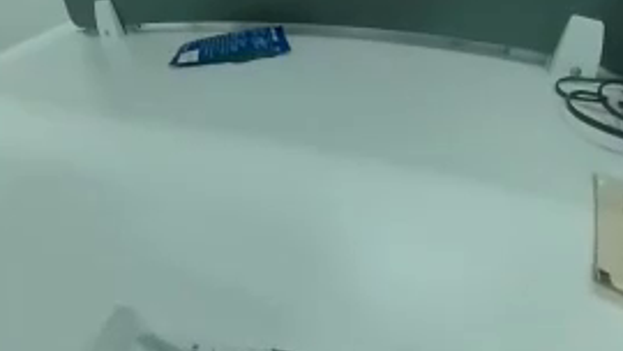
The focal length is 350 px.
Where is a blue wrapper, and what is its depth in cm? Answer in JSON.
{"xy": [245, 42], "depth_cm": 33.6}
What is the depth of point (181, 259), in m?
0.16
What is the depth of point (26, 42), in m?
0.58
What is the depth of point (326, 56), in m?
0.32
